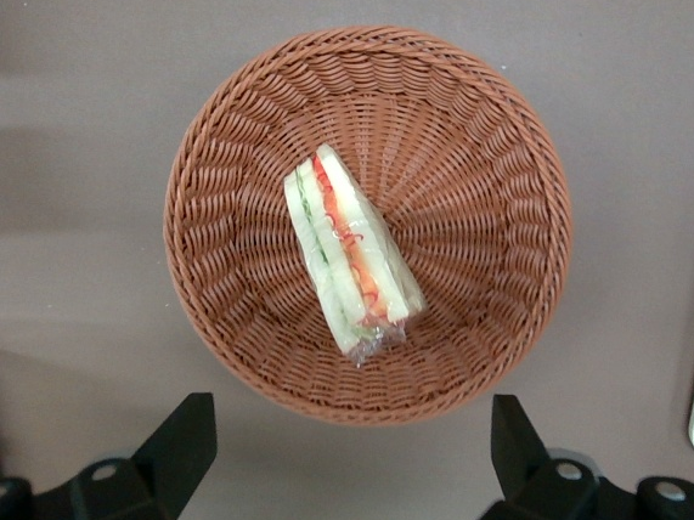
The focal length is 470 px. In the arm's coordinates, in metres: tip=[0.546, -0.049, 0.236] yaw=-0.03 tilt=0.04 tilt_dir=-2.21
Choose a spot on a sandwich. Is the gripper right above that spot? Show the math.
Sandwich: pixel (350, 258)
Spot straight below the gripper: (374, 301)
Gap right in the image: about -0.016 m
Gap up in the image: about 0.022 m
Image right, in the arm's axes = (cos(yaw), sin(yaw)) = (cos(-0.03), sin(-0.03)) = (1.000, -0.030)
Image up, in the arm's axes = (-sin(yaw), cos(yaw)) = (0.030, 1.000)
Move = gap right * image right + gap up * image up = -0.016 * (1.000, -0.030) + 0.022 * (0.030, 1.000) = (-0.015, 0.022) m
Target = tip + move = (0.546, -0.049) + (-0.015, 0.022) = (0.531, -0.027) m
Length of the move = sqrt((-0.015)^2 + 0.022^2) = 0.027 m
Lined up (within 0.02 m)? 0.027 >= 0.02, so no
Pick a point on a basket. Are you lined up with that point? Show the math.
Basket: pixel (511, 185)
Spot straight below the gripper: (374, 301)
Gap right in the image: about 0.099 m
Gap up in the image: about 0.061 m
Image right, in the arm's axes = (cos(yaw), sin(yaw)) = (cos(-0.03), sin(-0.03)) = (1.000, -0.030)
Image up, in the arm's axes = (-sin(yaw), cos(yaw)) = (0.030, 1.000)
Move = gap right * image right + gap up * image up = 0.099 * (1.000, -0.030) + 0.061 * (0.030, 1.000) = (0.101, 0.058) m
Target = tip + move = (0.546, -0.049) + (0.101, 0.058) = (0.647, 0.009) m
Length of the move = sqrt(0.101^2 + 0.058^2) = 0.116 m
Lined up (within 0.02 m)? 0.116 >= 0.02, so no
